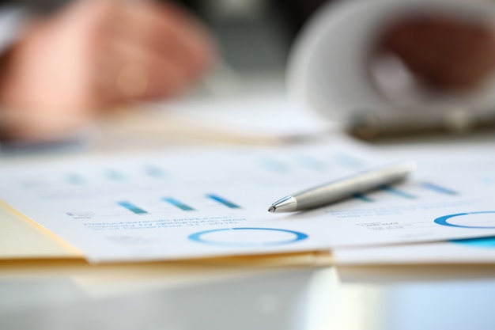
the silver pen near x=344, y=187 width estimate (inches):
0.4
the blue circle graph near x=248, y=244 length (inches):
2.1
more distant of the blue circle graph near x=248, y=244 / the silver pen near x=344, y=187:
silver pen
